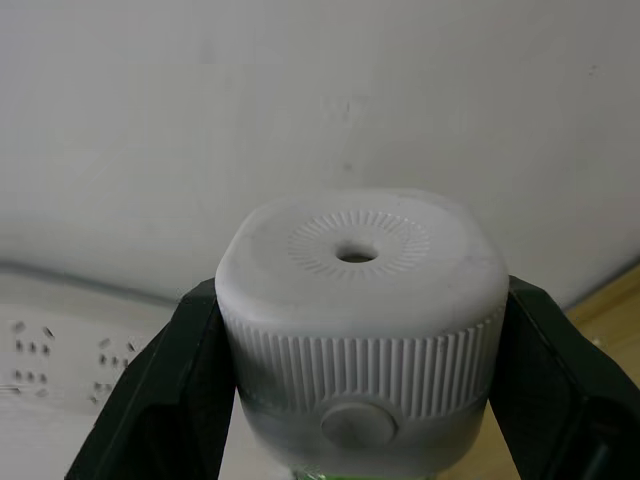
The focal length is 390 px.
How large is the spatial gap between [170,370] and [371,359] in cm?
3.2

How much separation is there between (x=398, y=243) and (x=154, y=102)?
5.46 inches

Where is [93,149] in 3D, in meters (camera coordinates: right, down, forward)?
(-0.107, -0.045, 0.184)

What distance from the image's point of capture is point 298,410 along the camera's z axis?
0.233 feet

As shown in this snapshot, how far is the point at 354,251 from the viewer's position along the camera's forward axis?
0.088m

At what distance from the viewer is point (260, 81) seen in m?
0.164

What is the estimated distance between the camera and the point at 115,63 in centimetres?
15.8

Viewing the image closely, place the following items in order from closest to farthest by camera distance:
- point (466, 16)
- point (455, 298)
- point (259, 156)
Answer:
1. point (455, 298)
2. point (466, 16)
3. point (259, 156)

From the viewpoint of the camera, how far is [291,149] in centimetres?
18.7

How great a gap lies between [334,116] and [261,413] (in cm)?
13.7

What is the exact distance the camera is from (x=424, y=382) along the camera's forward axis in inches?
2.61

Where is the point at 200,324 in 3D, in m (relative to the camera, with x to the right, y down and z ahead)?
(-0.022, 0.015, 0.071)

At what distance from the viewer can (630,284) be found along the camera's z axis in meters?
0.229

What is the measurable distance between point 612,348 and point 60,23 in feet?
1.047

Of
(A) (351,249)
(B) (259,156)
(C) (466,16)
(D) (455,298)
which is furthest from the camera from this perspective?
(B) (259,156)

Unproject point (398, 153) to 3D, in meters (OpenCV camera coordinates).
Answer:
(0.039, -0.044, 0.190)

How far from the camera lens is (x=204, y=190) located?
0.202 m

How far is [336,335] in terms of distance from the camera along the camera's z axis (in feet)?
0.206

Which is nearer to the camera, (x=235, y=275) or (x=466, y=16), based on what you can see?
(x=235, y=275)

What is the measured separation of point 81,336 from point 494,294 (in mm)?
249

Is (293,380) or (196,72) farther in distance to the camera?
(196,72)

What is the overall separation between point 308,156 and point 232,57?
0.056m

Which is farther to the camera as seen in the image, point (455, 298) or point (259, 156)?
point (259, 156)
